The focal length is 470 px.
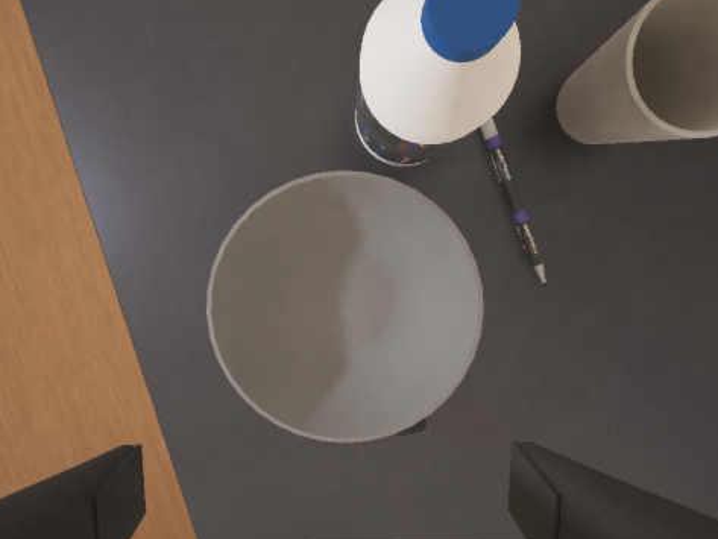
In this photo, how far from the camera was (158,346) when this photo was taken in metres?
0.352

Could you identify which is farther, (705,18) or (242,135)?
(242,135)

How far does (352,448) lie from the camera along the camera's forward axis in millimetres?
366

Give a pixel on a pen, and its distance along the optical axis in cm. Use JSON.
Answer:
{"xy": [513, 198], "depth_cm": 33.8}

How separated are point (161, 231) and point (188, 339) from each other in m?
0.084

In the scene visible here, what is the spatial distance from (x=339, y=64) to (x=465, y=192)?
12.6cm

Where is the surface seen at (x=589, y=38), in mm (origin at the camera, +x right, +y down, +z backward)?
(155, -157, -336)

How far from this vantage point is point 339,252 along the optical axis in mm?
344

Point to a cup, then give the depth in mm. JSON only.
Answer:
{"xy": [682, 64], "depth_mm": 296}

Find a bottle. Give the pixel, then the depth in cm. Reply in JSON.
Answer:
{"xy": [427, 79], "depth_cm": 18.9}

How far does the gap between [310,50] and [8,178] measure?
51.00 inches

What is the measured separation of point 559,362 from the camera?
1.189ft

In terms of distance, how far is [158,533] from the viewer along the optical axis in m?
1.365

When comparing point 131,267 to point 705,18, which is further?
point 131,267

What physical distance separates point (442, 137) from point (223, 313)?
0.599 ft

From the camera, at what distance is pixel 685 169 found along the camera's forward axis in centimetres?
34.9

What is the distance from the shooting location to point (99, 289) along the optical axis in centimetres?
127.6

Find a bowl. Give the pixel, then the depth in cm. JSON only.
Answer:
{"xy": [345, 307], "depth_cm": 34.9}

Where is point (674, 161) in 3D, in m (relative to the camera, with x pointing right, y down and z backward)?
(0.219, -0.075, -0.348)

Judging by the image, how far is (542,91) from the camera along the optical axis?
1.114 feet
